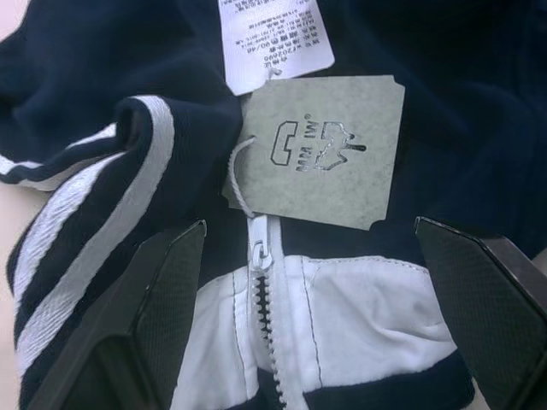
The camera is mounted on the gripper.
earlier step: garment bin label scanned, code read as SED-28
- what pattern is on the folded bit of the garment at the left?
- white stripes on navy
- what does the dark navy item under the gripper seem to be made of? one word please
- fabric
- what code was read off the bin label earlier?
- the bin label code was SED-28.
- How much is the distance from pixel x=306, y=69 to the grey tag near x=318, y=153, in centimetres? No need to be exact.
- 5 cm
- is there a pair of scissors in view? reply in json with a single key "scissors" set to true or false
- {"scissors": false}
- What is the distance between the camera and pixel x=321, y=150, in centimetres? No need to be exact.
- 13 cm
